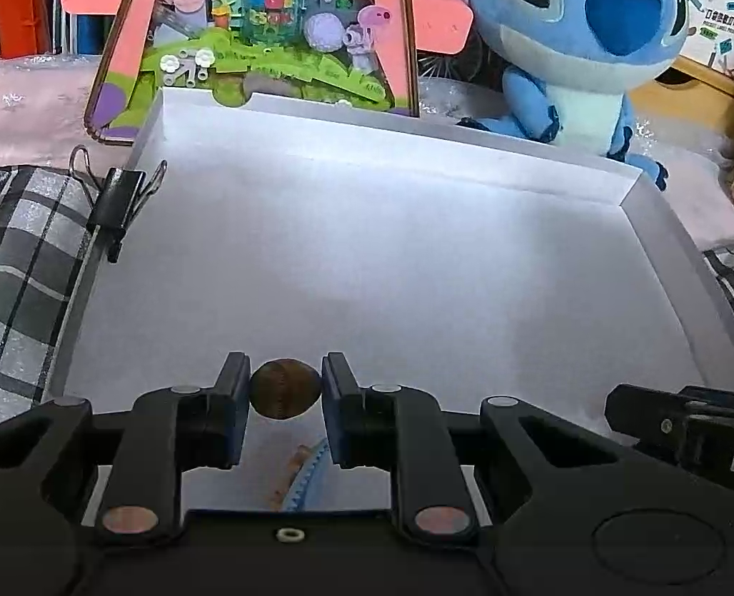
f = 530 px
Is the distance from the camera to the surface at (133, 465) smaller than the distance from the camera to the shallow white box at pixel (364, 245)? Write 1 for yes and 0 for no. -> 1
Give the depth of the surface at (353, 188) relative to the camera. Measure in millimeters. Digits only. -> 259
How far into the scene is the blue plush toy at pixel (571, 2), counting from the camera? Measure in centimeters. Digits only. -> 22.9
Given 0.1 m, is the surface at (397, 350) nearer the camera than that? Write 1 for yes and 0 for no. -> 0
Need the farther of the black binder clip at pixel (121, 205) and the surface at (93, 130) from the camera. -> surface at (93, 130)
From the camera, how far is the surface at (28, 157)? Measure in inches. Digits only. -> 8.6
